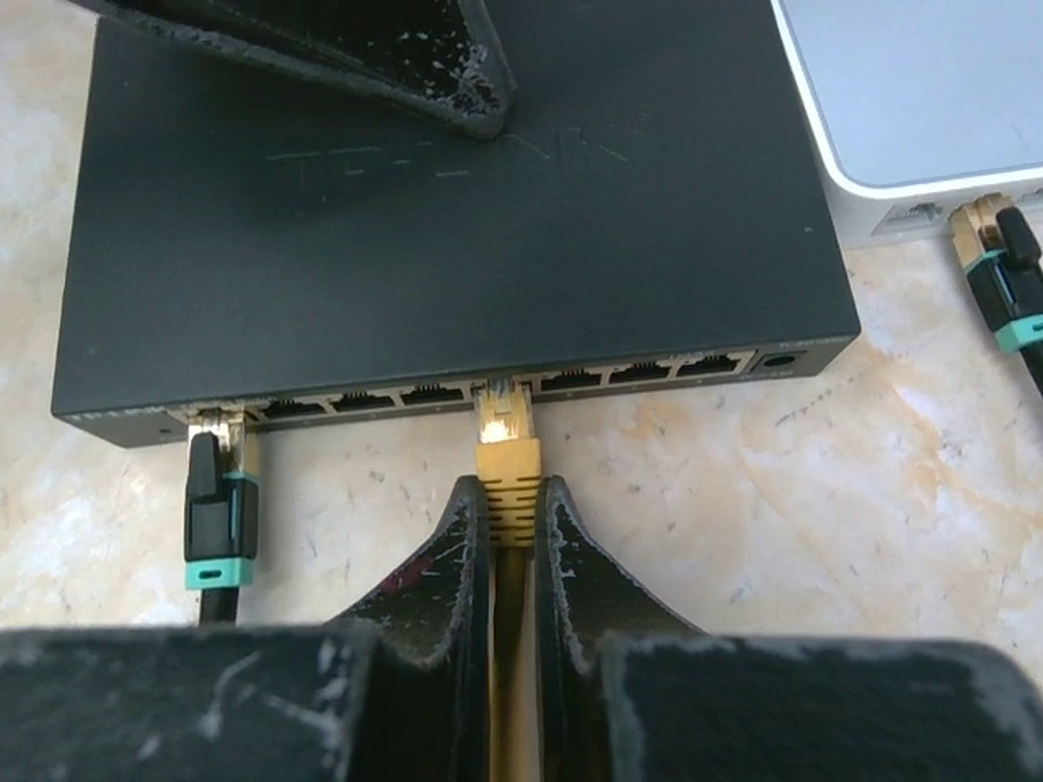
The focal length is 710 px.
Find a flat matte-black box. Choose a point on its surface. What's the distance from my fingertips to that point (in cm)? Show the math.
Where the fingertips would meet: at (521, 493), depth ≈ 14.9 cm
Flat matte-black box: at (452, 212), depth ≈ 14.6 cm
Ahead = object depth - fingertip depth = 14.6 - 14.9 = -0.3 cm
Right of the fingertips ≈ -1.4 cm
Down from the fingertips ≈ -5.8 cm
Distance = sqrt(ahead^2 + right^2 + down^2) = sqrt((-0.3)^2 + (-1.4)^2 + (-5.8)^2) = 6.0 cm
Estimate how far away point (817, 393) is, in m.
0.160
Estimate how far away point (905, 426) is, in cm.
15.7
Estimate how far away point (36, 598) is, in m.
0.147
